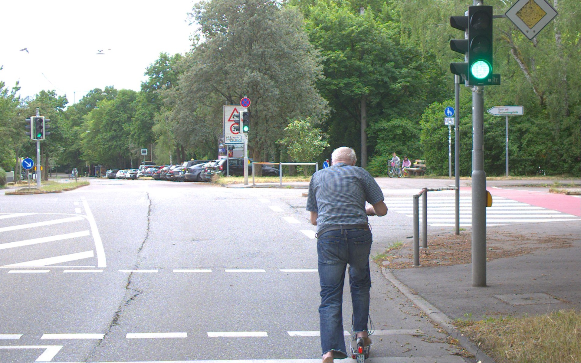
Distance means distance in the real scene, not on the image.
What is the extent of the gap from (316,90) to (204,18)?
7231mm

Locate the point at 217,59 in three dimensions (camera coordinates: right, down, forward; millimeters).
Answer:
(-3577, -5924, 52320)

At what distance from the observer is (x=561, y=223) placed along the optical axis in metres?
22.2

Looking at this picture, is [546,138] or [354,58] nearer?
[546,138]

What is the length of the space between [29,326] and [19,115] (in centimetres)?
5555

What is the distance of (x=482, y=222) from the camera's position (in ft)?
73.8

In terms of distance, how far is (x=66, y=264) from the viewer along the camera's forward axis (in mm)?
14385

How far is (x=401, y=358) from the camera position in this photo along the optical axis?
7.93 m

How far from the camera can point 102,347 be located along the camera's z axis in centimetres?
853

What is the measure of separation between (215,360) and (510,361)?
7.31ft

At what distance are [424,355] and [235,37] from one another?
144ft

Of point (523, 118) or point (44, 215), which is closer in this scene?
point (44, 215)

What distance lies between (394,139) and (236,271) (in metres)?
47.0

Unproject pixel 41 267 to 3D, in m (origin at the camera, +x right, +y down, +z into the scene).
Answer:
(-3.32, 1.20, 13.94)

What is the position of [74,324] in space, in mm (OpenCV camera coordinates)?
(-1956, 1333, 9471)

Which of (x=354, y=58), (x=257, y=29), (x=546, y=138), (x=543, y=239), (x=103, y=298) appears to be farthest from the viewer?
(x=354, y=58)

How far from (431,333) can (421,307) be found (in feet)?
4.78

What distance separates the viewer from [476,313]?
32.5 feet

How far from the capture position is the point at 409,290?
39.2 ft

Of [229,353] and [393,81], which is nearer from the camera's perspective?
[229,353]

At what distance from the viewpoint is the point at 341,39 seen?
201 feet

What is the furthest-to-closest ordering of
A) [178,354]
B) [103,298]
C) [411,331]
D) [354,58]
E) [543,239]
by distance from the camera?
1. [354,58]
2. [543,239]
3. [103,298]
4. [411,331]
5. [178,354]

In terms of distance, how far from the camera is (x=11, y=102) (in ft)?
199
